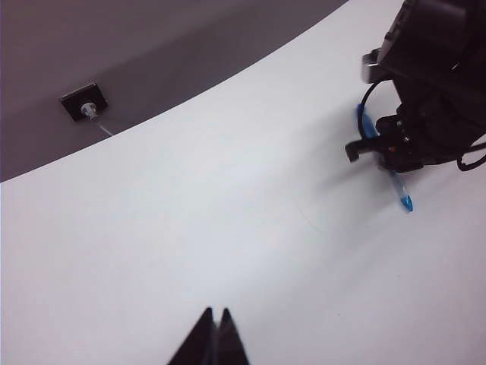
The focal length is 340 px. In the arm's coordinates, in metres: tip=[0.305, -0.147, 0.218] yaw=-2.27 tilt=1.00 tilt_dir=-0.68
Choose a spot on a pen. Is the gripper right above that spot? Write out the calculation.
Pen: at (402, 196)
Spot straight below the gripper: (242, 355)
Gap right in the image ≈ 0.184 m
Gap up in the image ≈ 0.170 m
Image right, in the arm's axes = (cos(yaw), sin(yaw)) = (cos(-2.27), sin(-2.27)) = (-0.644, -0.765)
Image up, in the arm's axes = (-sin(yaw), cos(yaw)) = (0.765, -0.644)
Move = gap right * image right + gap up * image up = 0.184 * (-0.644, -0.765) + 0.170 * (0.765, -0.644) = (0.012, -0.250) m
Goal = tip + move = (0.305, -0.147) + (0.012, -0.250) = (0.317, -0.397) m
Length of the move = sqrt(0.012^2 + (-0.250)^2) = 0.250 m
Lined up (within 0.02 m)? 0.250 >= 0.02, so no
